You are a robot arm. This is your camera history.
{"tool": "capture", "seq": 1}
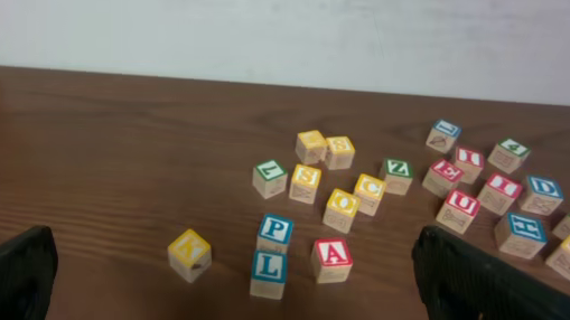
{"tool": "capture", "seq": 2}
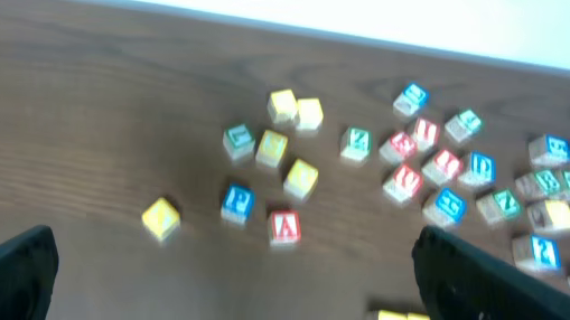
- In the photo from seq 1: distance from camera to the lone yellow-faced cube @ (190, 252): 340 millimetres
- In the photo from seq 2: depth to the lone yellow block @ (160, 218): 389 millimetres
